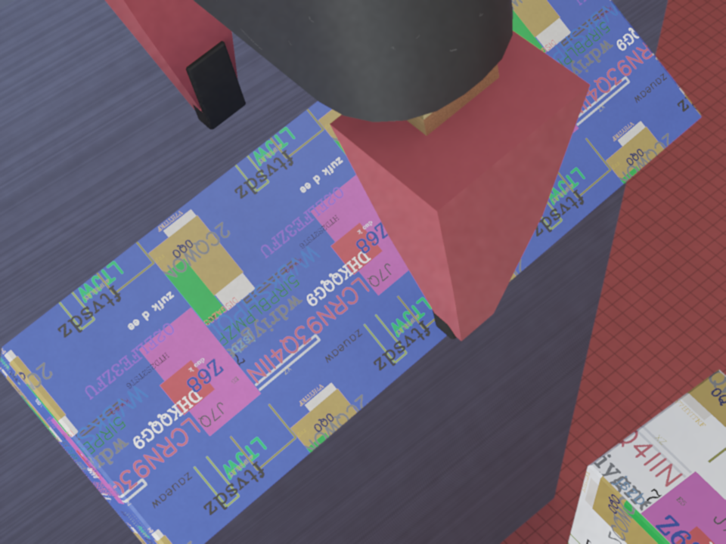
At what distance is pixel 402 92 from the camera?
28.6 cm

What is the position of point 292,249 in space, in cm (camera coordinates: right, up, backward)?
(-1.8, 0.6, -39.3)

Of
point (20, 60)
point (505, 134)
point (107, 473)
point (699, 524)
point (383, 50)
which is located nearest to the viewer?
point (383, 50)

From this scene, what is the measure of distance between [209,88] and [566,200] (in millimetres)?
103

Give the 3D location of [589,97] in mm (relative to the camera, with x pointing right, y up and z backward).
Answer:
(62, 48, -419)

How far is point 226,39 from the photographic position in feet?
1.388

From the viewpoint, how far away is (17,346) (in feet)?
1.227

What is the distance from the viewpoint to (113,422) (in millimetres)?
377

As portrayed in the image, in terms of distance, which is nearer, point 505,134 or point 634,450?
point 505,134

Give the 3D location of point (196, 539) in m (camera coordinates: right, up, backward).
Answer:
(-0.041, -0.066, -0.378)

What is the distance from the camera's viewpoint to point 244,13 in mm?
300

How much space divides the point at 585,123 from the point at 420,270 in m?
0.091

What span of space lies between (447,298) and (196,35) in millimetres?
113

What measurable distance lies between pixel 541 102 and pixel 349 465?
911 millimetres

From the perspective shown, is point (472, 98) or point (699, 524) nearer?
point (472, 98)

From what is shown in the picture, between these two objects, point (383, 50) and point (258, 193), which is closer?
point (383, 50)

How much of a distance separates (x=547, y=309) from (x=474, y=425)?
127 millimetres

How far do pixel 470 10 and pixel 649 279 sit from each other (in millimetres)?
1569

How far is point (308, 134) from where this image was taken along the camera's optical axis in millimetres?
398

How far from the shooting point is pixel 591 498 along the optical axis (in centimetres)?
46.4

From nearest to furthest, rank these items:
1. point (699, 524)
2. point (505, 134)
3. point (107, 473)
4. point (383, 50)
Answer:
point (383, 50)
point (505, 134)
point (107, 473)
point (699, 524)

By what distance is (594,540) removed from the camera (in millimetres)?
478

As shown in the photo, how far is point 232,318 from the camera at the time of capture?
0.387m
